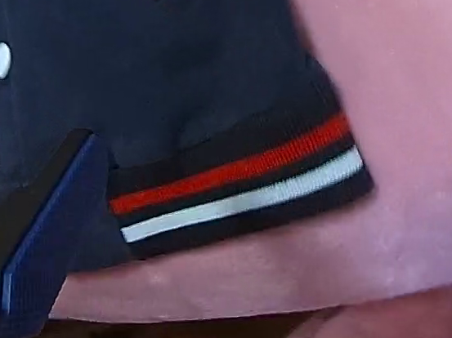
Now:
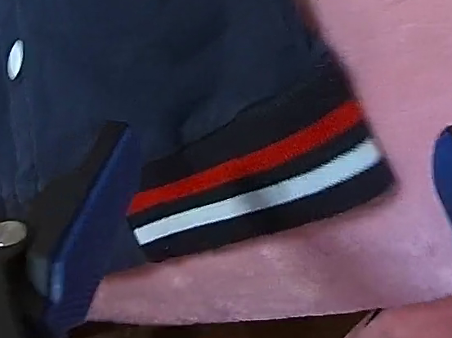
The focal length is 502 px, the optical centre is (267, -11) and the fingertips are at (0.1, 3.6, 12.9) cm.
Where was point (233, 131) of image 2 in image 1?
[229, 138]
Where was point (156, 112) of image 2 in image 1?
[153, 118]
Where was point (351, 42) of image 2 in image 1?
[342, 63]
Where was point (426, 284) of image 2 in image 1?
[389, 282]
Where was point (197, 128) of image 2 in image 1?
[194, 134]
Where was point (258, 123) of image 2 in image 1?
[254, 132]
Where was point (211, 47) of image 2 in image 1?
[212, 62]
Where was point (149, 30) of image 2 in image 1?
[149, 43]
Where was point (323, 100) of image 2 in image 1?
[315, 113]
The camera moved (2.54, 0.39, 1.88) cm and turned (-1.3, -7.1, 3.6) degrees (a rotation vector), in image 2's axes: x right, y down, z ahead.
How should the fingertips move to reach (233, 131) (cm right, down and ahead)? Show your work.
Same point in image 1: (229, 138)
Lens distortion: small
Corrected for the turn = (229, 138) rotated by (1.3, 7.1, -3.6) degrees = (300, 126)
Shift in x = 300 - 233 = 67 px
Pixels from centre = 300 - 267 = 33 px
Depth = (focal length * move right - pixels from centre * move ahead) / shift = (502 * 2.54 - 33 * 1.88) / 67 = (1275.08 - 62.04) / 67 = 1213.04 / 67 = 18.1 cm
Right of the camera: about -1.3 cm
Down from the camera: about 5.3 cm
From the fingertips = (right, down, depth) - fingertips = (-1.3, 5.3, 18.1) - (0.1, 3.6, 12.9) = (-1.4, 1.7, 5.2) cm
Would closing now pinch that exact spot? no
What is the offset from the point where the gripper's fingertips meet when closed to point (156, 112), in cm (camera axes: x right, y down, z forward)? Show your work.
Same point in image 1: (153, 118)
Lens distortion: small
Corrected for the turn = (153, 118) rotated by (1.3, 7.1, -3.6) degrees = (225, 108)
Shift in x = 225 - 156 = 69 px
Pixels from centre = 225 - 267 = -42 px
Depth = (focal length * move right - pixels from centre * move ahead) / shift = (502 * 2.54 - (-42) * 1.88) / 69 = (1275.08 - (-78.96)) / 69 = 1354.04 / 69 = 19.6 cm
Right of the camera: about -4.5 cm
Down from the camera: about 5.0 cm
From the fingertips = (right, down, depth) - fingertips = (-4.5, 5.0, 19.6) - (0.1, 3.6, 12.9) = (-4.6, 1.4, 6.7) cm
Would closing now pinch that exact spot? no
